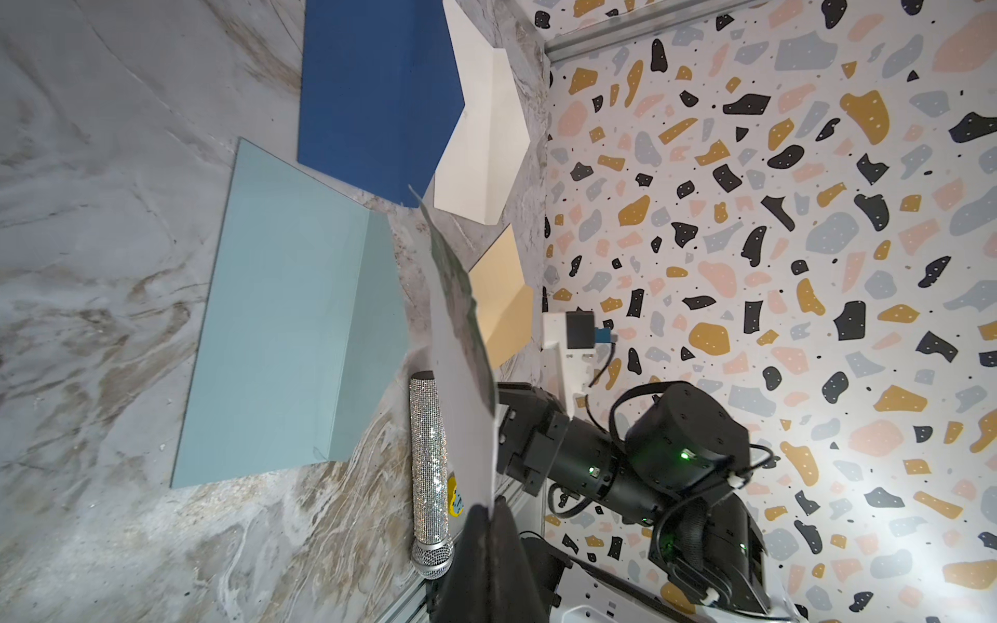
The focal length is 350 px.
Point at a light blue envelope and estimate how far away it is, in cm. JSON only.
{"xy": [302, 349], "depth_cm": 28.6}
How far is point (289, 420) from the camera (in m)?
0.28
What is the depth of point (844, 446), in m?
0.55
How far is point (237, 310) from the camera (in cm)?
24.3
